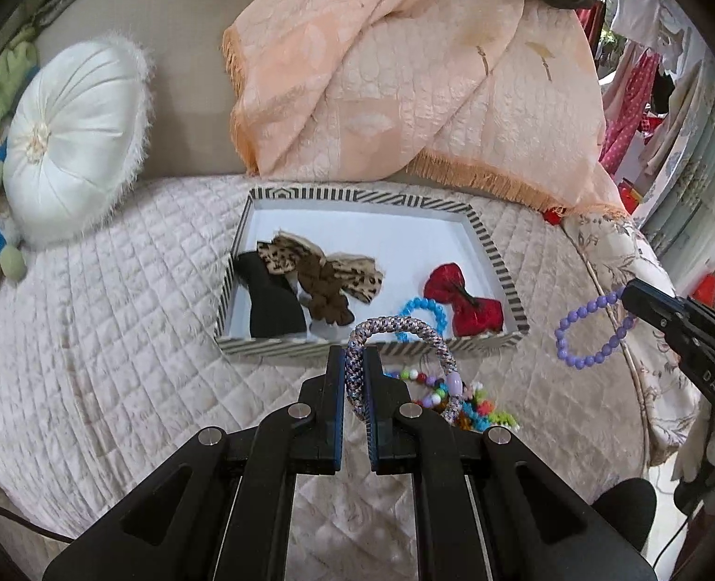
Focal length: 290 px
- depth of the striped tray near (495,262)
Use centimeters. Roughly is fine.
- about 35 cm
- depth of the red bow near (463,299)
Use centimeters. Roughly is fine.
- about 32 cm
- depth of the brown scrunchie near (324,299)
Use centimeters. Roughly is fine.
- about 27 cm
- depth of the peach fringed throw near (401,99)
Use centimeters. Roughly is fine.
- about 37 cm
